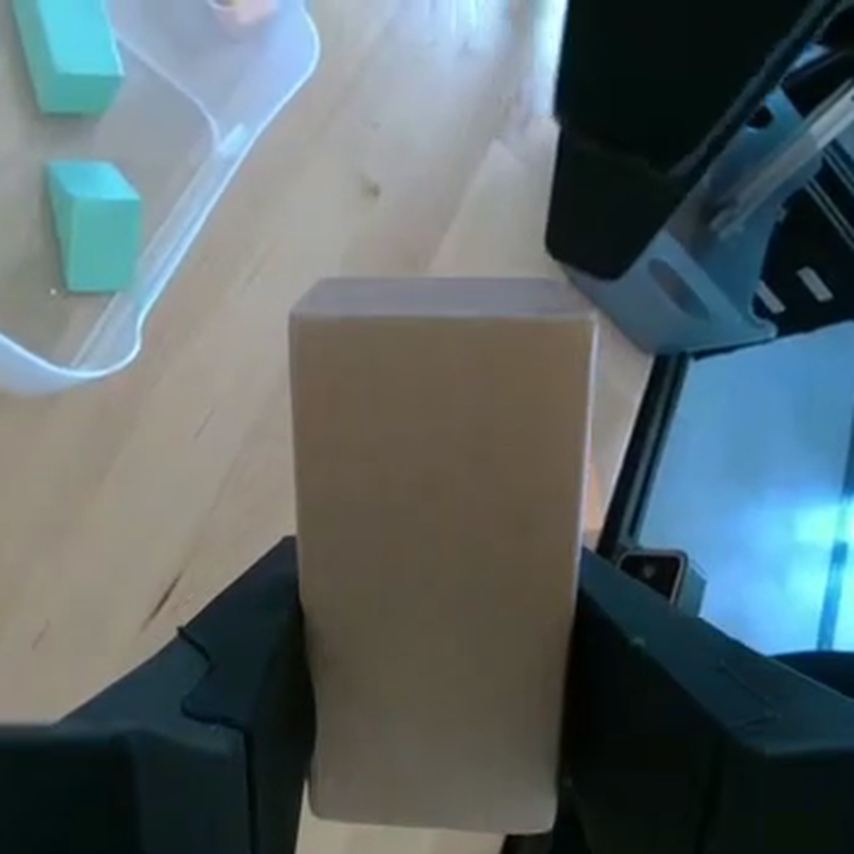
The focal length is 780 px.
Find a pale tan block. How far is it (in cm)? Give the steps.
Pixel: (440, 531)
Edges: (297, 556), (580, 556)
Span in the image = 580 - 297 = 283 px
Physical span ~ 3.0 cm
Depth = focal length * physical span / span in the image = 780 * 3.0 / 283 = 8.3 cm
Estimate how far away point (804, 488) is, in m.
2.16
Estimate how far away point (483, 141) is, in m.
0.50
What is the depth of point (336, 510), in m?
0.08
